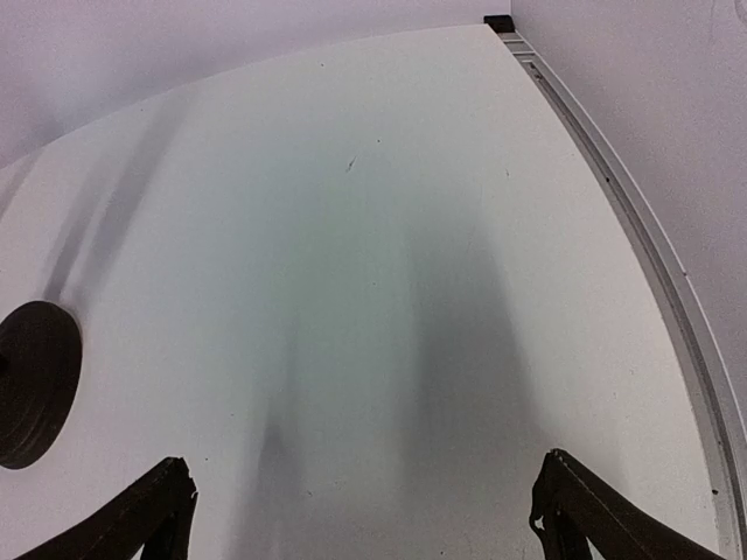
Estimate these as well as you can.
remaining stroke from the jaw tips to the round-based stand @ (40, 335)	91 mm
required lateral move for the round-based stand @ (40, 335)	left
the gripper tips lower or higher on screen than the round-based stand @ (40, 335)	lower
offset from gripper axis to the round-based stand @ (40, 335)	left: 191 mm, down: 22 mm
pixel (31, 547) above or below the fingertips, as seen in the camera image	below
